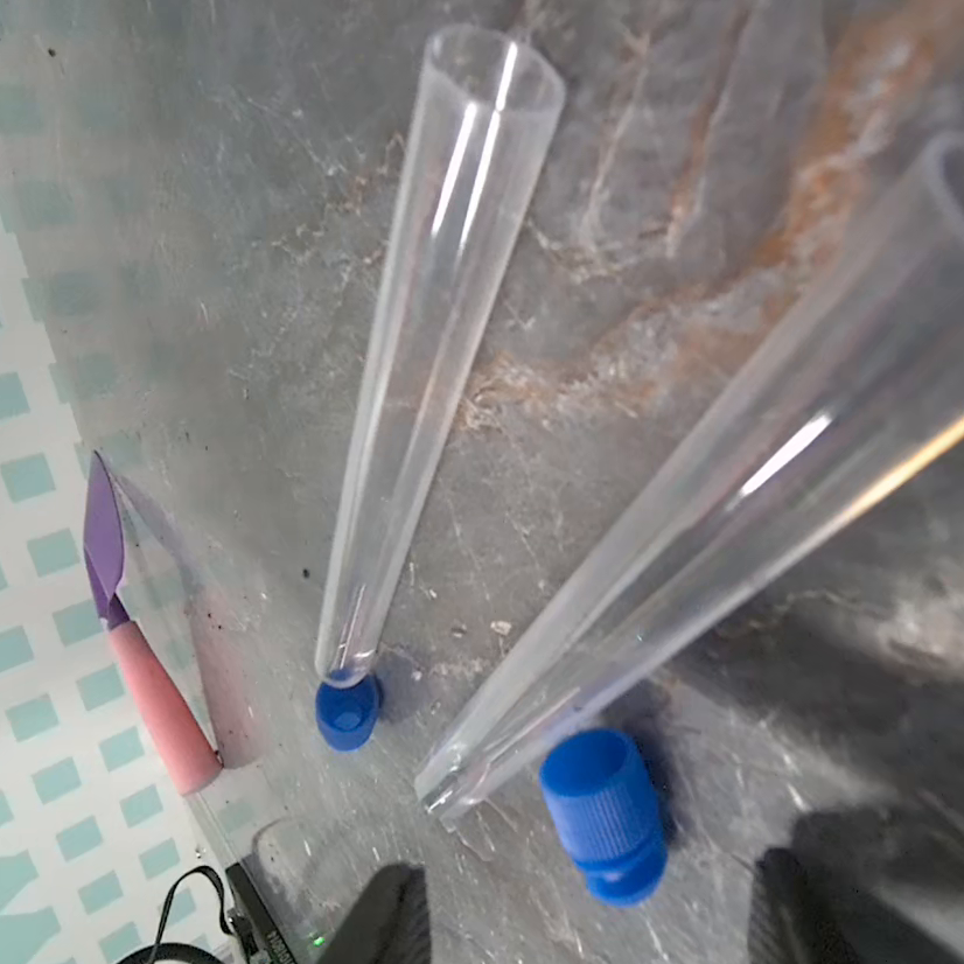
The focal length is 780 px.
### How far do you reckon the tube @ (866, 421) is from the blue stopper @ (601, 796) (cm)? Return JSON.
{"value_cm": 6.0}

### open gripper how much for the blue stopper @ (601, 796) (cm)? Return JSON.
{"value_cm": 1.4}

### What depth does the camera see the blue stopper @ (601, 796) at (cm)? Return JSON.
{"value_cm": 10.4}

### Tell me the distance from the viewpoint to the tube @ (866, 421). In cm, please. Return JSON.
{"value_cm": 7.0}

